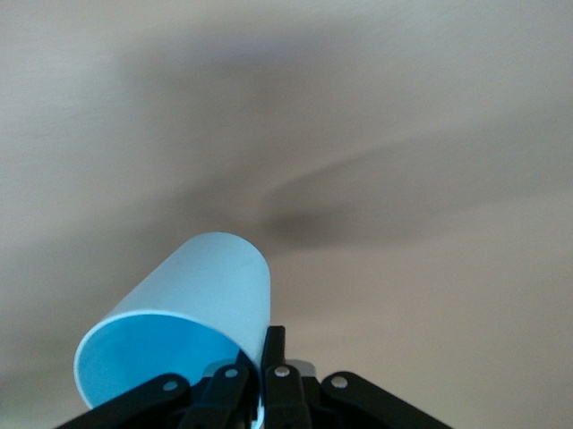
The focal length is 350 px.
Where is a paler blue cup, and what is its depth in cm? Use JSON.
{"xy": [200, 310], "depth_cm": 12.1}
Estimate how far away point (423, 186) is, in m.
0.231
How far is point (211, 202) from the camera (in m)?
0.251
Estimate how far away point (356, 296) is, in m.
0.286
